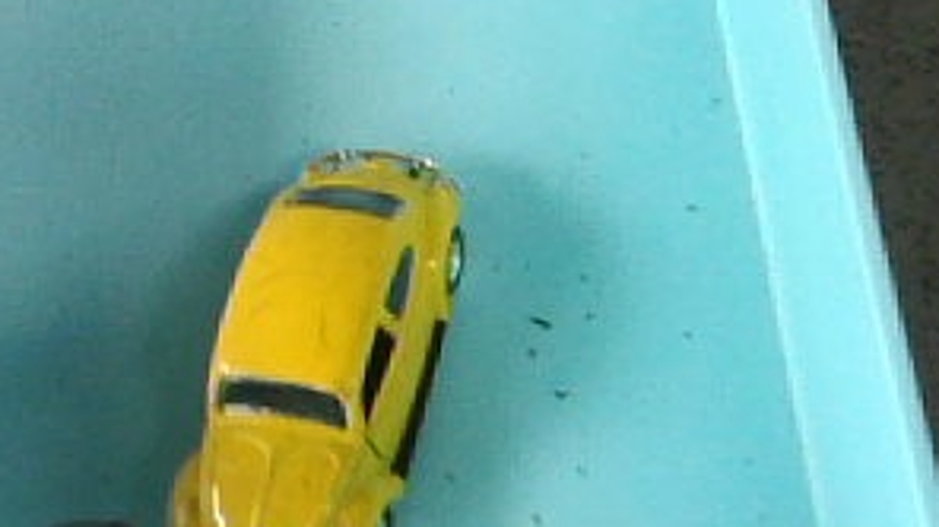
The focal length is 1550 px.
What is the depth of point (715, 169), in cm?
38.3
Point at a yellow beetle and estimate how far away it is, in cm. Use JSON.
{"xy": [337, 315], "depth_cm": 33.0}
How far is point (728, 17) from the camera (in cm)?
39.8
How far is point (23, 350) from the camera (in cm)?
38.1
